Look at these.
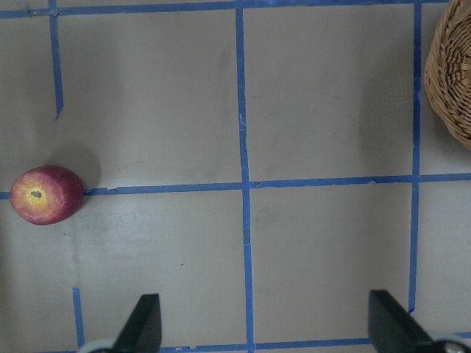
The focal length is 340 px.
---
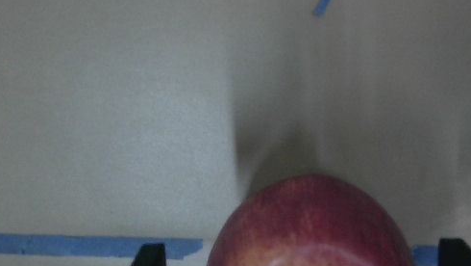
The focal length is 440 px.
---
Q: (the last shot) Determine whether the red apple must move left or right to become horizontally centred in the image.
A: left
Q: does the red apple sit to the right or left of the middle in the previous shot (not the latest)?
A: left
